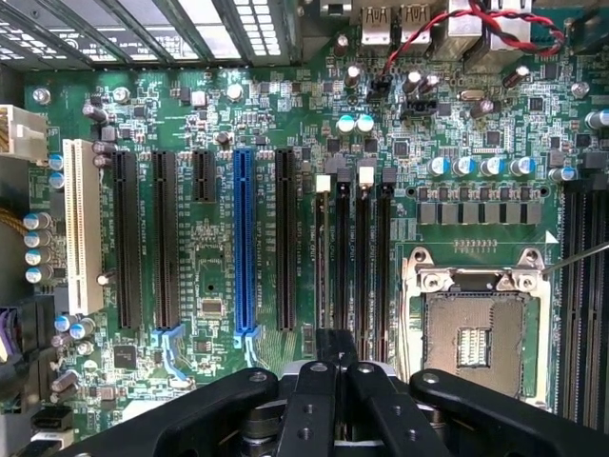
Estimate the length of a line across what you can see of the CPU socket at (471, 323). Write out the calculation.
Actual span: about 7.7 cm
Endpoints: (400, 320), (550, 327)
Span in pixels = sqrt((550 - 400)^2 + (327 - 320)^2) = 150 px
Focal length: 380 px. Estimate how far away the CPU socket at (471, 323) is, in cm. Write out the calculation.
Distance = focal length * actual span / span in pixels = 380 * 7.7 / 150 = 19.5 cm
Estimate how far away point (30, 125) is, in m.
0.180
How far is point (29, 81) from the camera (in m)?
0.191
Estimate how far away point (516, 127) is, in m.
0.185
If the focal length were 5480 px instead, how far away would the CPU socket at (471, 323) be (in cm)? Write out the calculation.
Distance = focal length * actual span / span in pixels = 5480 * 7.7 / 150 = 281.3 cm
